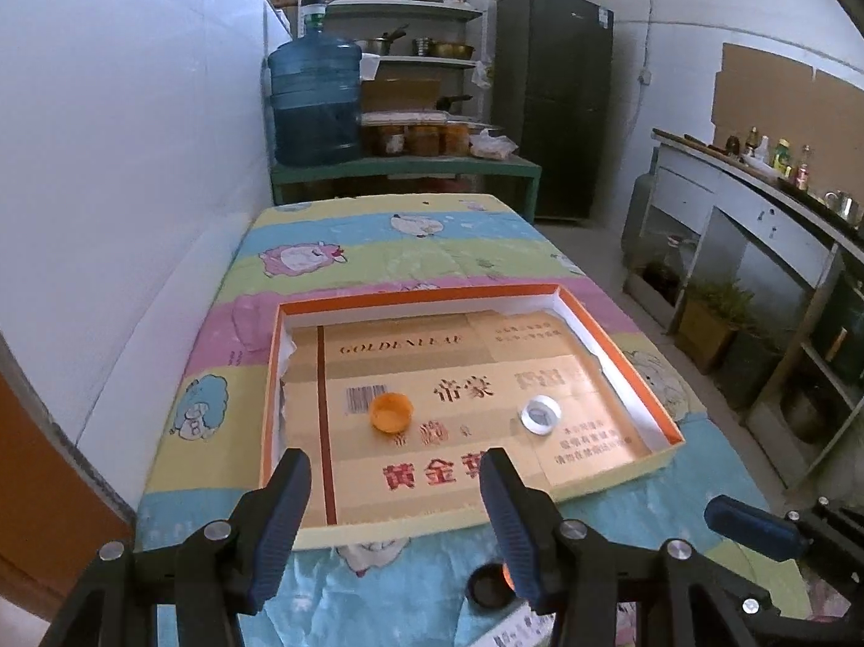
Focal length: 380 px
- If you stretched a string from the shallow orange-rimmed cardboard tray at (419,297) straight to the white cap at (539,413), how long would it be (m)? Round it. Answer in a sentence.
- The actual distance between the shallow orange-rimmed cardboard tray at (419,297) and the white cap at (539,413) is close to 0.17 m.
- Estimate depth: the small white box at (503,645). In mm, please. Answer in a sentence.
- From where the picture was taken, the small white box at (503,645) is about 152 mm away.
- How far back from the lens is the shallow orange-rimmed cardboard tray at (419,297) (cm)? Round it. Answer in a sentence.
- From the lens, the shallow orange-rimmed cardboard tray at (419,297) is about 37 cm away.
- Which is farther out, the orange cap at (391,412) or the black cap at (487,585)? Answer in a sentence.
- Of the two, the orange cap at (391,412) and the black cap at (487,585), the farther is the orange cap.
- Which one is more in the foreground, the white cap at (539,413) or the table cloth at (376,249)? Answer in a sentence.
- The white cap at (539,413) and the table cloth at (376,249) differ in depth, and the closer of them is the white cap.
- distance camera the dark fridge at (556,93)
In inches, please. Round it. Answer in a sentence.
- The distance between the lens and the dark fridge at (556,93) is 63 in.
